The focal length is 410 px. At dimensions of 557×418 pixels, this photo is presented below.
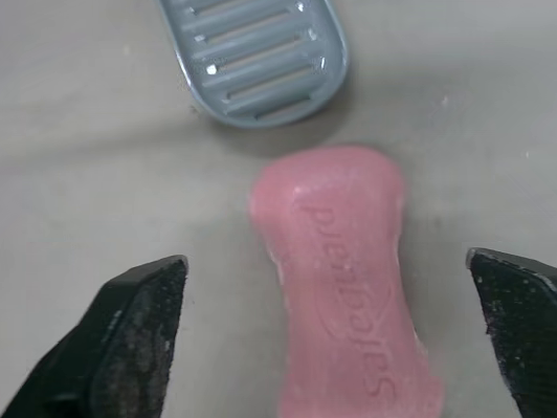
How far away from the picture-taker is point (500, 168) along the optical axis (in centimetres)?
13.9

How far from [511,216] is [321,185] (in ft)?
0.22

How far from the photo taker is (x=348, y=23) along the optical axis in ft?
0.51

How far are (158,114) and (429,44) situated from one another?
102mm

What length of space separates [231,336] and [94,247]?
57mm

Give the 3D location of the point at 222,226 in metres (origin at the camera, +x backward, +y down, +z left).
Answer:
(-0.140, 0.006, 0.019)

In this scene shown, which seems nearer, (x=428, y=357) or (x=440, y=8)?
(x=428, y=357)

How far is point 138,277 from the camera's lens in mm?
80

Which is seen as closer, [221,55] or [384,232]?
[384,232]

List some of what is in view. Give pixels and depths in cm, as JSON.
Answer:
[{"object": "pink soap bar", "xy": [347, 304], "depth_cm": 11.0}]

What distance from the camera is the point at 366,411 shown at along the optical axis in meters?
0.10

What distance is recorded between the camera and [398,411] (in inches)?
4.04

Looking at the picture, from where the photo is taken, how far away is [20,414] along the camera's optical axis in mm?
55

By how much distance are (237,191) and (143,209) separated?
0.107 ft

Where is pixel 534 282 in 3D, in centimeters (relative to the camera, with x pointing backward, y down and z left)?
(-7.2, 1.3, -4.6)

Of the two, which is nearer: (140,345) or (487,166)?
(140,345)

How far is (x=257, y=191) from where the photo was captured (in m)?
0.13

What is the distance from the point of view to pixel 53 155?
149 mm
